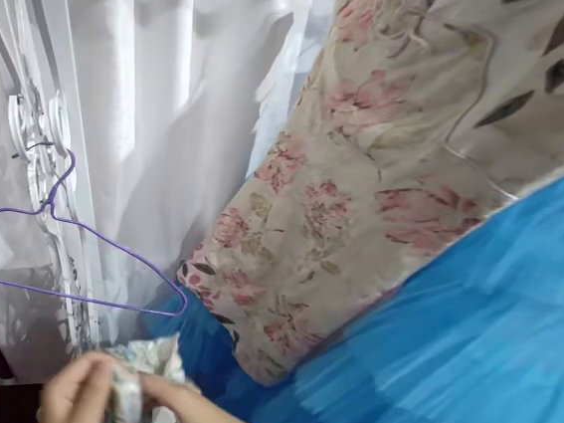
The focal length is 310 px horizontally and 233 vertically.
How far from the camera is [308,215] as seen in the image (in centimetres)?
59.3

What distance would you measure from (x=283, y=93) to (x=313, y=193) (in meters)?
0.269

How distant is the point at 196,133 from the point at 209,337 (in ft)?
2.008

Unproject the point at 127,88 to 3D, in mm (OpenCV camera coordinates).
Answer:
(-217, -268, 456)

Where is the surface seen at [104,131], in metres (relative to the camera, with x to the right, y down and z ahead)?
(-0.267, -0.180, 0.469)

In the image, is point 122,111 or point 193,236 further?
point 193,236

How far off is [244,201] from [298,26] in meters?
0.401

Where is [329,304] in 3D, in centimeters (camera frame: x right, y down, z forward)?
(5.3, 16.7, 55.0)

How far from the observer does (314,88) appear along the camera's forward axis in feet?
1.812

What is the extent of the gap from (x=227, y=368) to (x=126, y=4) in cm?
91.8

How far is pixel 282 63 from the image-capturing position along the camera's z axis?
1.960 feet

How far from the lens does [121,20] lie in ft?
1.254

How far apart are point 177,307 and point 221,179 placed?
0.470 meters

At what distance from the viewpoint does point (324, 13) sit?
60.9 cm

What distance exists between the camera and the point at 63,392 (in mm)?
241

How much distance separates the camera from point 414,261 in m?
0.467

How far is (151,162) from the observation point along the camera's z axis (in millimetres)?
601

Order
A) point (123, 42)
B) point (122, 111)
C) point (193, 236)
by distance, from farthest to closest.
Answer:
point (193, 236) > point (122, 111) > point (123, 42)

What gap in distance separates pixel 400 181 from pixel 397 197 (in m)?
0.023

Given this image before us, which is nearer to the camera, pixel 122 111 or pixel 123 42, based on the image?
pixel 123 42

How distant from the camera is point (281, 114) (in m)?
0.703

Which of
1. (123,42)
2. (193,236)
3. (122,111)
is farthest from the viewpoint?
(193,236)
